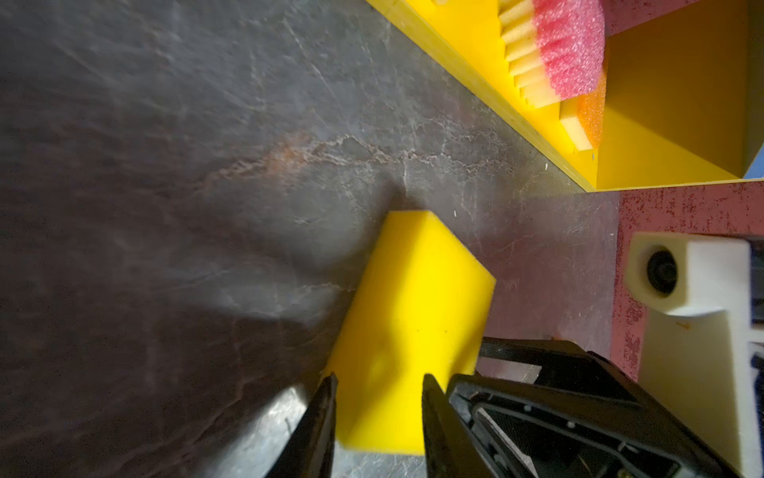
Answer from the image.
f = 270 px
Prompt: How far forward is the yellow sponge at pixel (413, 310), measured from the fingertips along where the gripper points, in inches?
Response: 0.8 in

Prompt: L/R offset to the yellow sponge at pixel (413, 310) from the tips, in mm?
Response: 14 mm to the right

